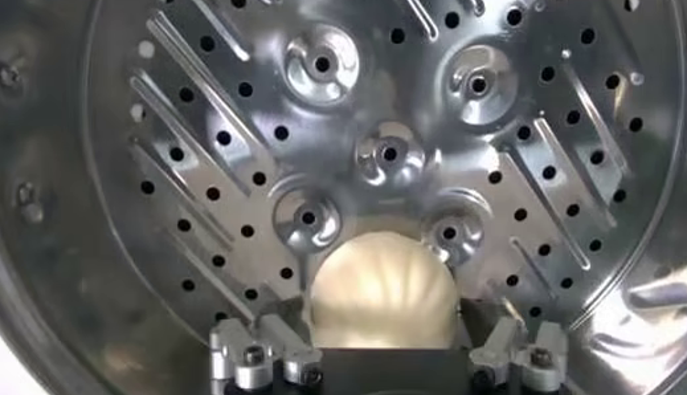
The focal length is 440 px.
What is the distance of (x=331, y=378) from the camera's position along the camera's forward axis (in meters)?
0.15

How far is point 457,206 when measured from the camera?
0.717ft

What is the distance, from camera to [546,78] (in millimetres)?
203

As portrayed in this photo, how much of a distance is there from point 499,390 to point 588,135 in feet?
0.43

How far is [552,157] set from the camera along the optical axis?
210mm

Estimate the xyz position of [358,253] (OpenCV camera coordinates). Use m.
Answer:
(0.008, 0.030, 0.231)

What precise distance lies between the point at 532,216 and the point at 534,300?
0.05m

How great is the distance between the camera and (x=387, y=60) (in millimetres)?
200

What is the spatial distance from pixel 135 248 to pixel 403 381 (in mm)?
153

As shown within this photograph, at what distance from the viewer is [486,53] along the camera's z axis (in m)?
0.20

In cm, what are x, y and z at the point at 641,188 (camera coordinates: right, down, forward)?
(15.0, -0.4, 21.3)

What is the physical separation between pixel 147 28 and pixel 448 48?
133mm

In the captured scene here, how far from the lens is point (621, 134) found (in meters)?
0.21

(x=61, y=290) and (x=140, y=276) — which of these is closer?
(x=61, y=290)

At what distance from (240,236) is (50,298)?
8.4cm

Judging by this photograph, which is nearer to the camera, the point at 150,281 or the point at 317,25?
the point at 317,25

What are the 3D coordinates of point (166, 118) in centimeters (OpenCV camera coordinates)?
(-8.3, -3.7, 20.9)

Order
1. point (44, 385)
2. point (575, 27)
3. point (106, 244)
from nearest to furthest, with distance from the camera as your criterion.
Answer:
1. point (44, 385)
2. point (575, 27)
3. point (106, 244)

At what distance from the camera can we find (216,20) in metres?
0.20

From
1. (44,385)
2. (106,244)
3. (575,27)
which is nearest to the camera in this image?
(44,385)

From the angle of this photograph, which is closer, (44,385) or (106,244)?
(44,385)

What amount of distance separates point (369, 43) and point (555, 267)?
0.15 metres

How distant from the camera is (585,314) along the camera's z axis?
0.751 feet
